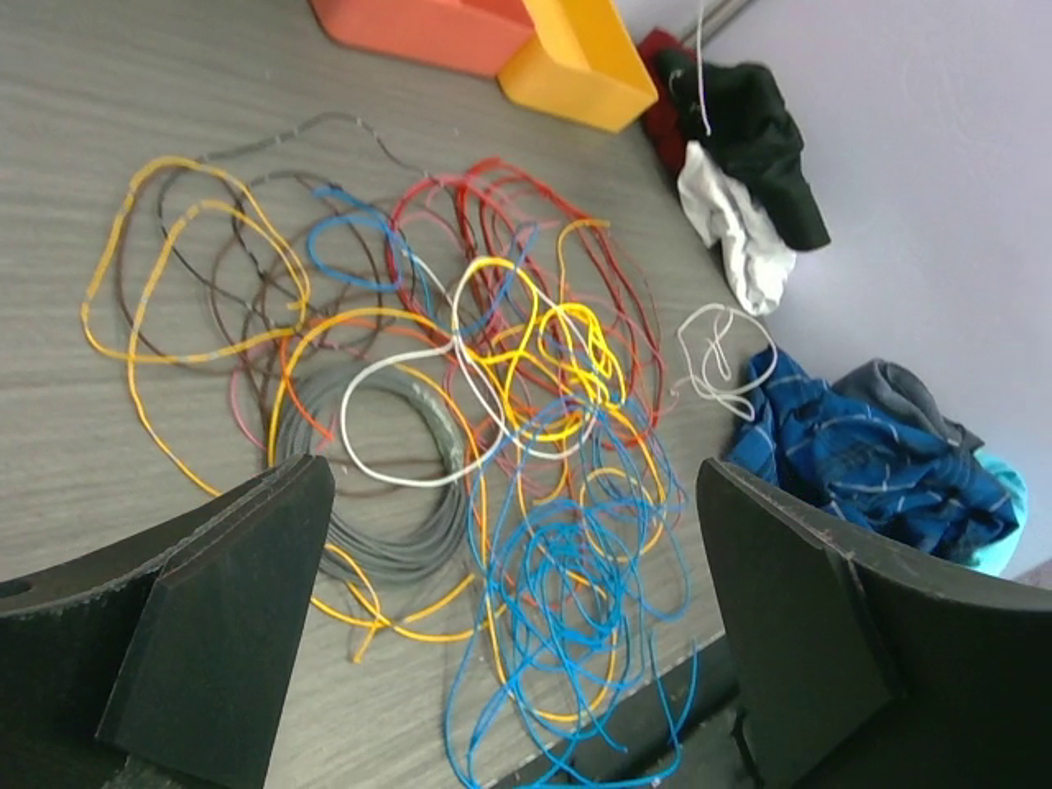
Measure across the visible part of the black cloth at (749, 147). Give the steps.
Physical size ≈ 22.4 cm
Edges: (708, 62), (799, 250)
Size in the image = sqrt((799 - 708)^2 + (250 - 62)^2) = 209 px
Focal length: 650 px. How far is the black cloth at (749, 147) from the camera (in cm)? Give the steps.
Depth = focal length * physical size / size in the image = 650 * 22.4 / 209 = 69.7 cm
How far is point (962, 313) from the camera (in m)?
0.683
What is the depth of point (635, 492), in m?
0.486
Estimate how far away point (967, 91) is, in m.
0.670
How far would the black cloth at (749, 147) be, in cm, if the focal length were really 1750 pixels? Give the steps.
Depth = focal length * physical size / size in the image = 1750 * 22.4 / 209 = 187.6 cm
